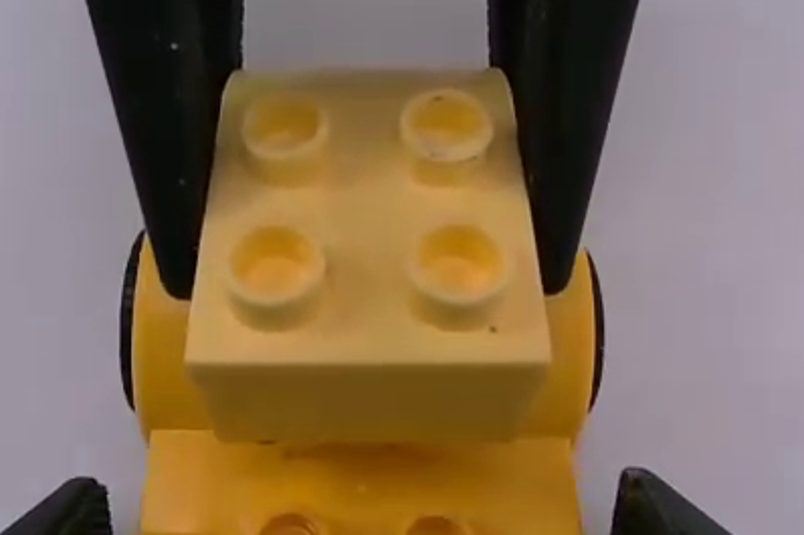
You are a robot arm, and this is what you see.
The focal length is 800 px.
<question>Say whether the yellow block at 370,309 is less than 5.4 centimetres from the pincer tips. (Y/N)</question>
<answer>Y</answer>
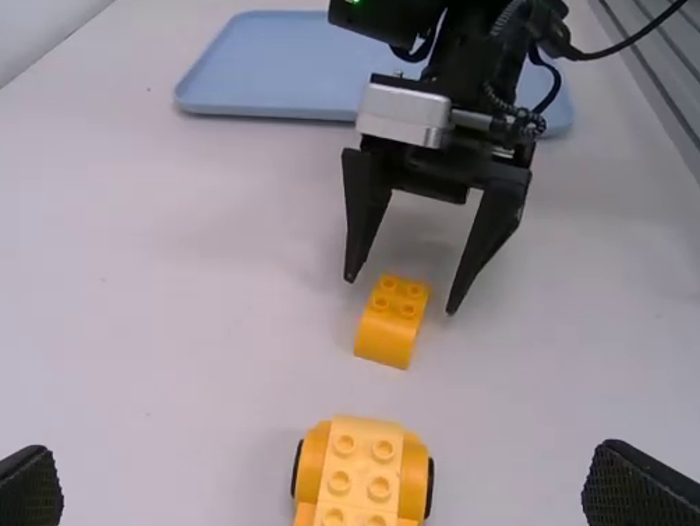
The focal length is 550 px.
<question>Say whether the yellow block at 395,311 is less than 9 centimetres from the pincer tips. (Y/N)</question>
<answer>N</answer>
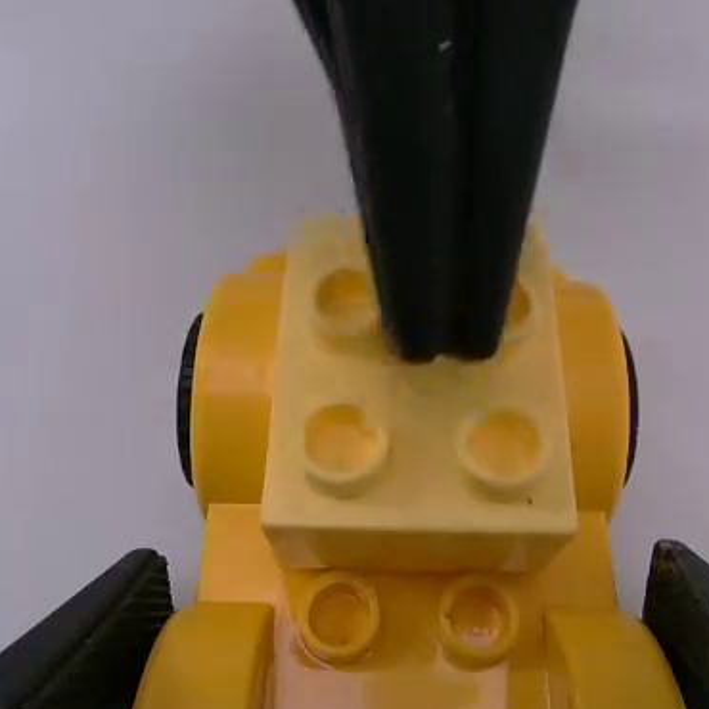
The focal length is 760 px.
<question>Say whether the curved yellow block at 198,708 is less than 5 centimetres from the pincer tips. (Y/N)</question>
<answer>Y</answer>
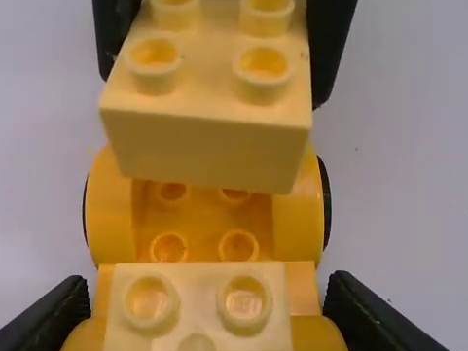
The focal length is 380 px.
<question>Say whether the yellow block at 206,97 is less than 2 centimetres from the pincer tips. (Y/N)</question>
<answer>N</answer>
